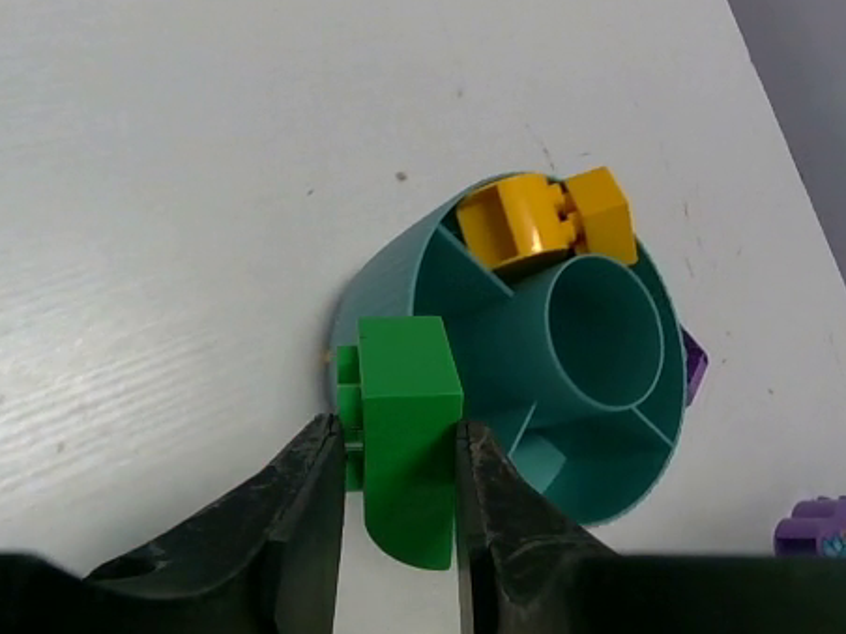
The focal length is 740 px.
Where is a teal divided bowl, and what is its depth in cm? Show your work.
Location: (588, 360)
Endpoints: (395, 237), (678, 430)
Size in pixels = sqrt((678 - 395)^2 + (430 - 237)^2) = 343 px
Real size: about 15.2 cm
Distance = focal length * real size / size in pixels = 740 * 15.2 / 343 = 32.8 cm
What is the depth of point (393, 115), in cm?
39.7
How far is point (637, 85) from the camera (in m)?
0.52
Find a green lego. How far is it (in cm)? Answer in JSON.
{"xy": [410, 384], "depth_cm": 14.7}
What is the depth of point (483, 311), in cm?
30.1
